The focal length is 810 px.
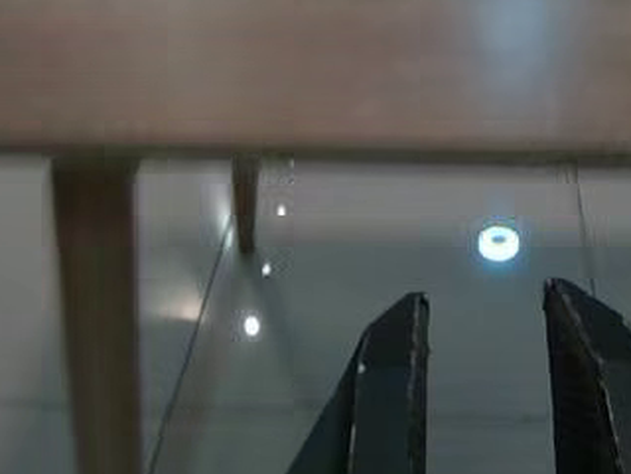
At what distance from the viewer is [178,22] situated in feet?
1.043

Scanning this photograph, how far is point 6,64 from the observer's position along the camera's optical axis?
0.313 meters

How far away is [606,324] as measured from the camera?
0.284 ft

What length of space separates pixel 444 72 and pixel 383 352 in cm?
20.9

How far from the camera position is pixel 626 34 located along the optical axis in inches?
11.20

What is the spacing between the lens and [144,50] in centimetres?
30.9

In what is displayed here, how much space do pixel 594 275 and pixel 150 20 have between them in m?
0.936

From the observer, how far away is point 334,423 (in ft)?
0.270

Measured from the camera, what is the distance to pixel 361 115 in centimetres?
27.4

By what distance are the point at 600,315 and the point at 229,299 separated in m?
1.080

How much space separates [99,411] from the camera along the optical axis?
57.2 cm

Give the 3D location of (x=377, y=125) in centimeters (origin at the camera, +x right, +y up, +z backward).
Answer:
(2.1, 3.7, -27.0)

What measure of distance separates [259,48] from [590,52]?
119 millimetres

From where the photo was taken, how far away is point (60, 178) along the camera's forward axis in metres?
0.468

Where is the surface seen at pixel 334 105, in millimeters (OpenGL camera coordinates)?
(7, 44, -278)

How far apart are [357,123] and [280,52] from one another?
0.047m

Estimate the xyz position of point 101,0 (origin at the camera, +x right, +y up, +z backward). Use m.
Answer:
(-0.082, 0.092, -0.333)
